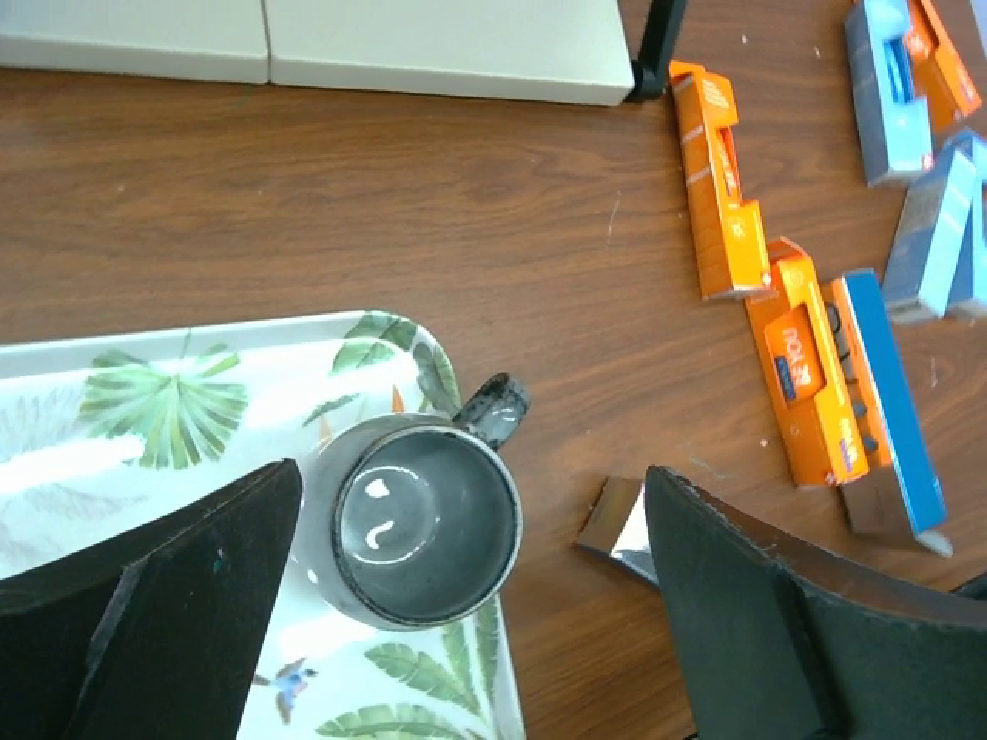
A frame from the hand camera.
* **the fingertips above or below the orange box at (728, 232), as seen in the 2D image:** below
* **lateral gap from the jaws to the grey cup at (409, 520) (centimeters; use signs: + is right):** -4.1
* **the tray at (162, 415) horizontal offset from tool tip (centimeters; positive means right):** -15.4
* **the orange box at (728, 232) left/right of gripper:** right
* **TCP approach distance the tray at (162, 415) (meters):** 0.096
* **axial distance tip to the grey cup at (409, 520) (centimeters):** 7.3
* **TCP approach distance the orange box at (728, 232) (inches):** 10.3
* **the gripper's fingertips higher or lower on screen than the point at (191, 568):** higher
